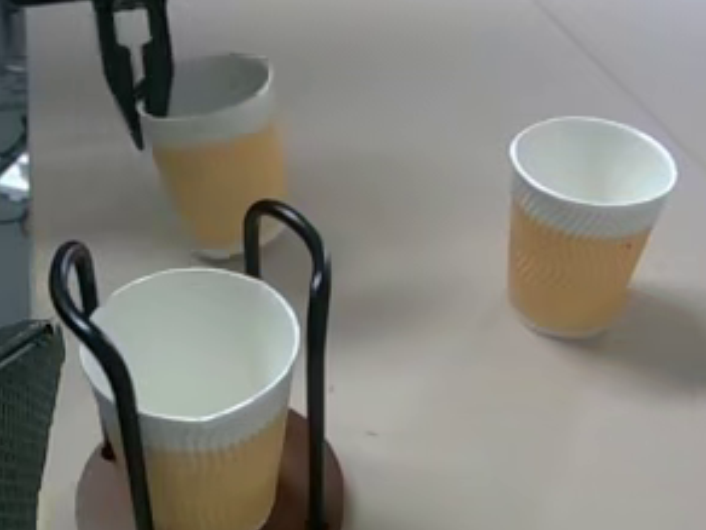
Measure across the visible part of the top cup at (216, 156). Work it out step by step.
True size ≈ 6.1 cm
Edges: (158, 165), (280, 148)
Apparent size = √((280 - 158)² + (165 - 148)²) = 123 px
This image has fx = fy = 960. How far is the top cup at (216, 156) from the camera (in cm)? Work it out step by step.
Depth = focal length × true size / apparent size = 960 × 6.1 / 123 = 47.6 cm
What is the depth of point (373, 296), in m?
0.478
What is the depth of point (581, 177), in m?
0.453
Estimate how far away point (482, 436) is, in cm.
41.0
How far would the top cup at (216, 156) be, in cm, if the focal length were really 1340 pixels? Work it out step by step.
Depth = focal length × true size / apparent size = 1340 × 6.1 / 123 = 66.5 cm
